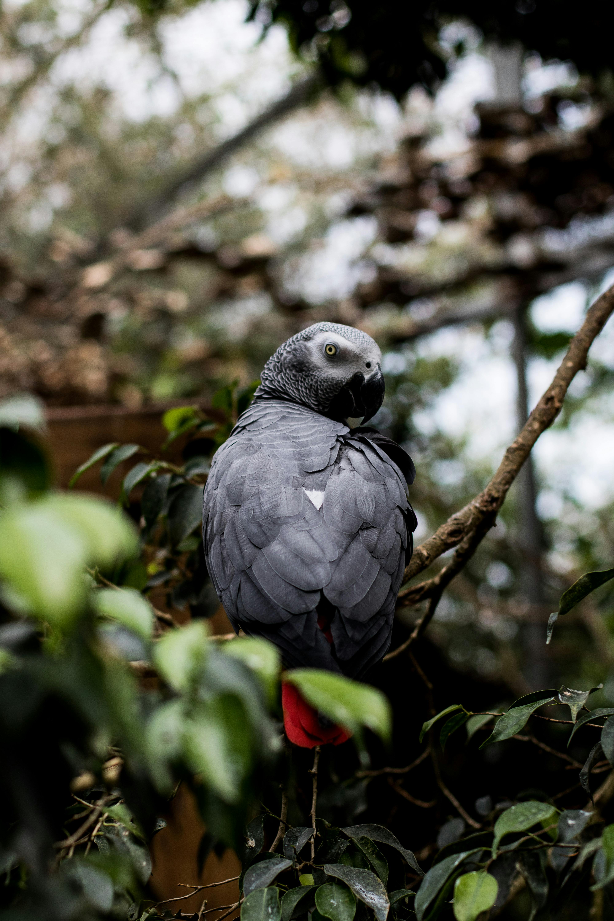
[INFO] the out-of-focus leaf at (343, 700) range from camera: 45.5 cm
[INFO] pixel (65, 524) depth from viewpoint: 42.6 cm
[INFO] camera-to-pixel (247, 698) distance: 45.0 cm
